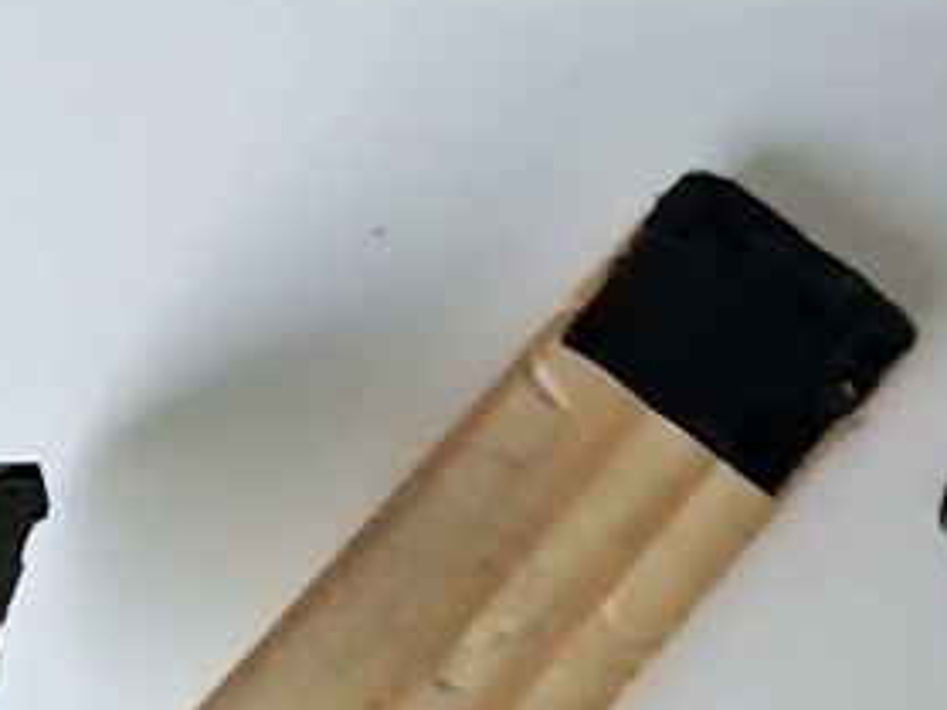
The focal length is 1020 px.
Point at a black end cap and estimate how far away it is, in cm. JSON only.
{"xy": [738, 324], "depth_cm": 9.6}
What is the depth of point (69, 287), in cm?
10.4
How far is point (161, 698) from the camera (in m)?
0.101
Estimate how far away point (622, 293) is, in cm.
9.7
